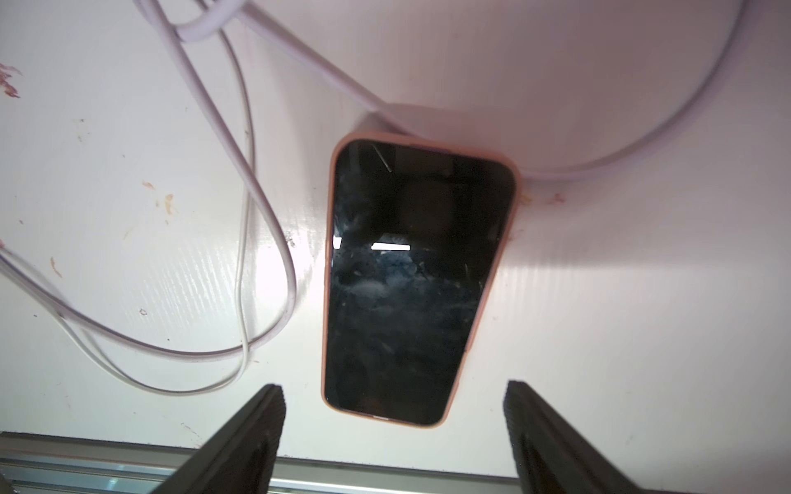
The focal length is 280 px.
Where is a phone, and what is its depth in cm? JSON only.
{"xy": [421, 198], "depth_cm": 11.1}
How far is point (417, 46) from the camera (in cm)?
10.4
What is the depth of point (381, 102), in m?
0.112
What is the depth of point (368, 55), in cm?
10.6
